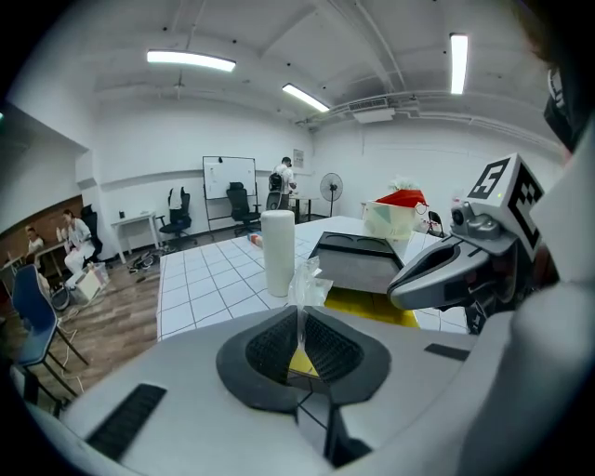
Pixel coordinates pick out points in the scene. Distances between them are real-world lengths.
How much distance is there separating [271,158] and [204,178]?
179.4 cm

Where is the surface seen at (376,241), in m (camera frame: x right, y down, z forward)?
(0.238, 0.011, 0.393)

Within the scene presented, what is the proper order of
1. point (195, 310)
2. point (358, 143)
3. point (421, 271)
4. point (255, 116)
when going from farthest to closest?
point (358, 143) → point (255, 116) → point (195, 310) → point (421, 271)

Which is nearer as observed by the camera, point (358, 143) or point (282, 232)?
point (282, 232)

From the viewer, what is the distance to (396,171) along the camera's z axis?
2.814 meters

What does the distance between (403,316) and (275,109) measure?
176.34 inches

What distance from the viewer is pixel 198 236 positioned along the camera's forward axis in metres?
2.694

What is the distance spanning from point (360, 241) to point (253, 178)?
339.7 centimetres

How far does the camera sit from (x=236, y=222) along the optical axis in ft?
10.606

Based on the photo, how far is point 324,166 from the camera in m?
4.225

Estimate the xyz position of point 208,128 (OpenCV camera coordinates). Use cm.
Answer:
(-192.7, -234.2, 226.1)

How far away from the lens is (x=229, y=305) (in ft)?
0.828

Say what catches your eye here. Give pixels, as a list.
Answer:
- thin clear film (304, 284)

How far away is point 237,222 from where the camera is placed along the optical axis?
127.91 inches

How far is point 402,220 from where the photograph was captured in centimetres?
38.0

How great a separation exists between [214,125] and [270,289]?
3717 mm

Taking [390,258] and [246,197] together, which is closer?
[390,258]

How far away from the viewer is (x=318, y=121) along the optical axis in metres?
3.399
